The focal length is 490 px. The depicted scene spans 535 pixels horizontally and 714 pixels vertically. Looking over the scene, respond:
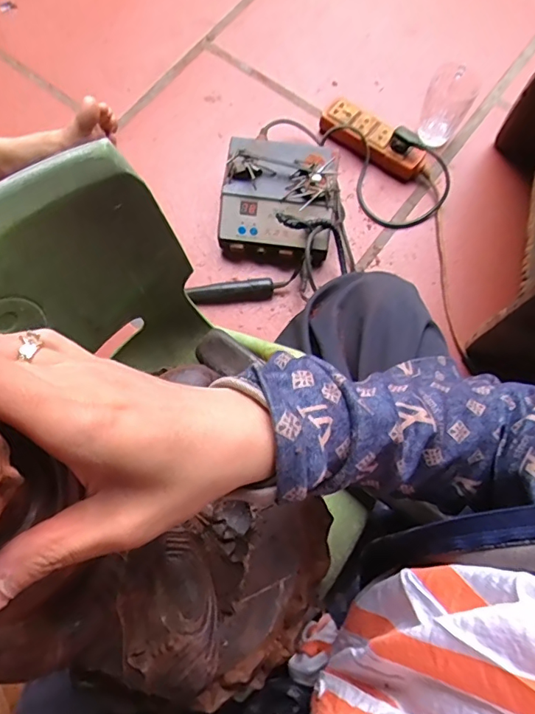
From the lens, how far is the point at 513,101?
0.770m

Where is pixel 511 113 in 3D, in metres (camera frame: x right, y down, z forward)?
(0.367, -0.364, 0.739)

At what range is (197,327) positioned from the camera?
493 mm

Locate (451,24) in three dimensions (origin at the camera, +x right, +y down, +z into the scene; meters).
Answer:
(0.308, -0.556, 0.826)

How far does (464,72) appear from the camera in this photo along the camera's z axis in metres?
0.748

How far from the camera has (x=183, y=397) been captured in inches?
8.22

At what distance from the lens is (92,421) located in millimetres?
172

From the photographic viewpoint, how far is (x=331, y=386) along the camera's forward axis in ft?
0.850

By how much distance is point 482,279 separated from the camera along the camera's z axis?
97.5 cm

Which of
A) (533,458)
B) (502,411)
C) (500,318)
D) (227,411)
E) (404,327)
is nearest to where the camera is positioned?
(227,411)

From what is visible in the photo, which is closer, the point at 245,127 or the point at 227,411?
the point at 227,411

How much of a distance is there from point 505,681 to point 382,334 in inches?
14.29

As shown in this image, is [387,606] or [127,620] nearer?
[127,620]

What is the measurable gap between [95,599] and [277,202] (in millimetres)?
613

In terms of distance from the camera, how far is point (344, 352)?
544mm

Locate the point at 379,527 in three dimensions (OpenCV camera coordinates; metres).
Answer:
(0.106, 0.161, 0.468)

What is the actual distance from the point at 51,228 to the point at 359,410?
0.733ft

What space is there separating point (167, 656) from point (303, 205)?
0.621m

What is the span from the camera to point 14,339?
19.7 centimetres

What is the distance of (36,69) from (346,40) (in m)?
0.569

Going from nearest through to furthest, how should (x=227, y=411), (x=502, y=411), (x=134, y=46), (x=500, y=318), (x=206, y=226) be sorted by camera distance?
(x=227, y=411), (x=502, y=411), (x=500, y=318), (x=206, y=226), (x=134, y=46)

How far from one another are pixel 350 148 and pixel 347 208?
10.5 cm

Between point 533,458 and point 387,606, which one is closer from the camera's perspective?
point 533,458
